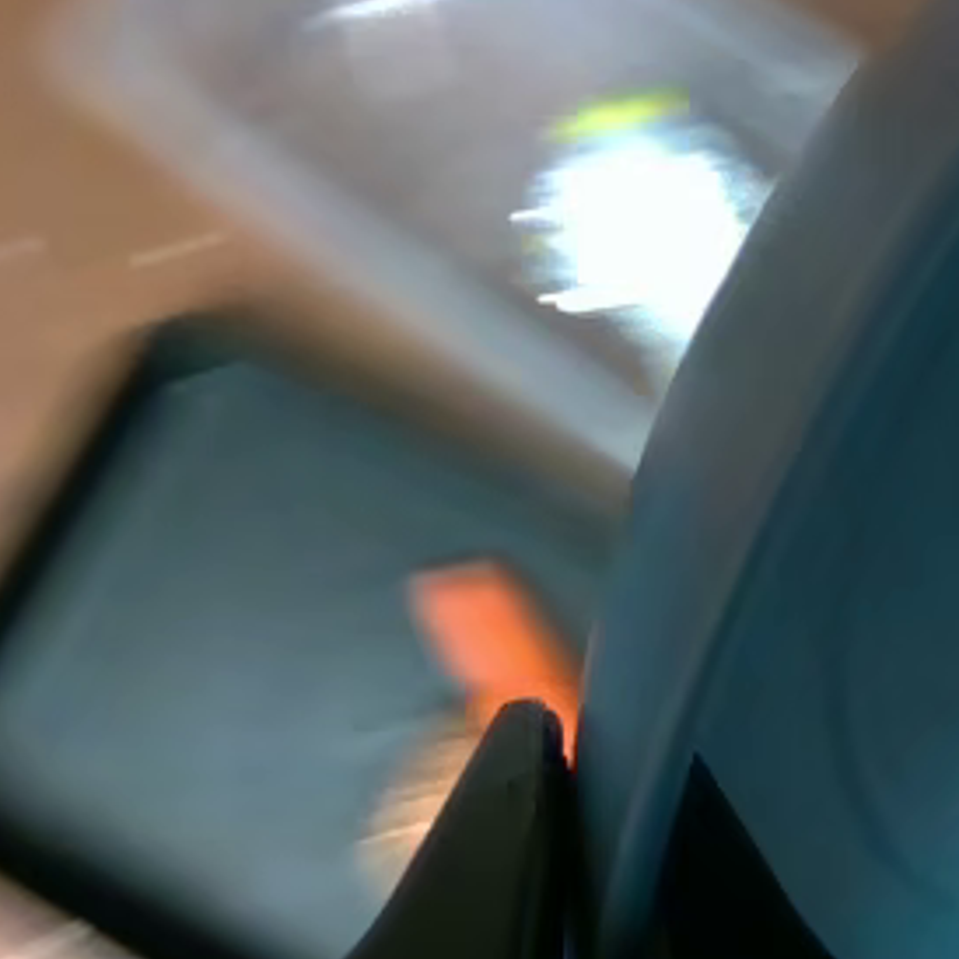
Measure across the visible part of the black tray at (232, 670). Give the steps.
Physical size ≈ 19.8 cm
Opposite edges: (87, 921), (404, 414)
Size in pixels = √((404 − 87)² + (921 − 414)²) = 598 px
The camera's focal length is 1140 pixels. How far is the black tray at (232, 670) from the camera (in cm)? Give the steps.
Depth = focal length × physical size ÷ size in pixels = 1140 × 19.8 ÷ 598 = 37.7 cm
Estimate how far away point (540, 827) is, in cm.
7.0
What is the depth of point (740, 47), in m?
0.46
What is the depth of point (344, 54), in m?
0.45
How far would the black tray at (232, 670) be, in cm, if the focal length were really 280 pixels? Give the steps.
Depth = focal length × physical size ÷ size in pixels = 280 × 19.8 ÷ 598 = 9.3 cm
